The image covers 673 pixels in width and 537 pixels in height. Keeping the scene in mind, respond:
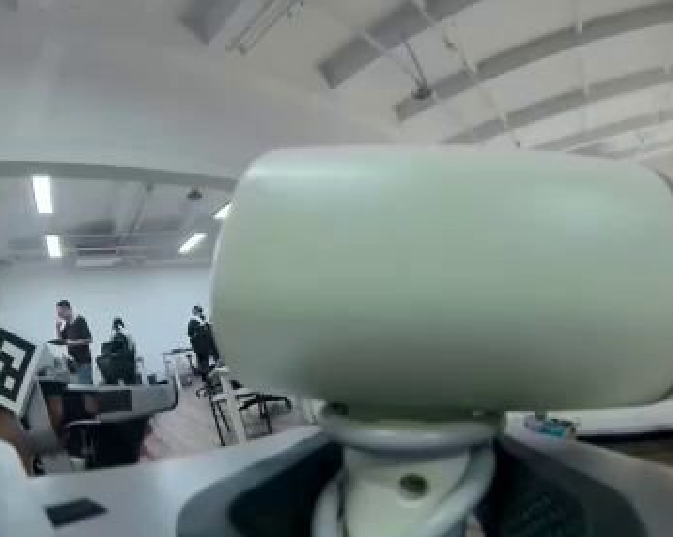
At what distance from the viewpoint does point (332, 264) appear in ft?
0.220

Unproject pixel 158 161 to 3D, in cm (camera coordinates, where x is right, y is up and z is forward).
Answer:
(-126.7, 73.1, 195.3)

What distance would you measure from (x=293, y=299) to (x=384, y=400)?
3.5cm

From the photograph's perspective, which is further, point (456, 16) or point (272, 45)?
point (272, 45)

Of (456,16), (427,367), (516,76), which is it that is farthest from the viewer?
(516,76)

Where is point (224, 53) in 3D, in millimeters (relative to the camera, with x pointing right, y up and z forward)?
(-1096, 1901, 2354)

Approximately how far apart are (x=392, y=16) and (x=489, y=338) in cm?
356.2

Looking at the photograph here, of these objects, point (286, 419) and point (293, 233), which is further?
point (286, 419)

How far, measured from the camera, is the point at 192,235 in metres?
5.680

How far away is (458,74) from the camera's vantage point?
346.2cm

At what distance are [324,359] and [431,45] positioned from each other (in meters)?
4.004

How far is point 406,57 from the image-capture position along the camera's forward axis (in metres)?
2.965

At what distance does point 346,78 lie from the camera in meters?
3.086

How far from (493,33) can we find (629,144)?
4743mm

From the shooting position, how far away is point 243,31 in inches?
87.77

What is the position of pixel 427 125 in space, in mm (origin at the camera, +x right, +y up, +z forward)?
(1469, 2508, 4613)

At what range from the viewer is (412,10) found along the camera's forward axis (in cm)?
233.3

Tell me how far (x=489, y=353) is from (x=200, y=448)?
3.323 m

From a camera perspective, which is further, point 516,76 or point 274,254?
point 516,76

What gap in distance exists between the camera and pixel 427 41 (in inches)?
110.68

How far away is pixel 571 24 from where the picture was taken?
2.242 metres

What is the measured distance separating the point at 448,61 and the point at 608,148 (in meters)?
4.728

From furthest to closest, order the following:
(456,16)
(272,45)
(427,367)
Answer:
1. (272,45)
2. (456,16)
3. (427,367)
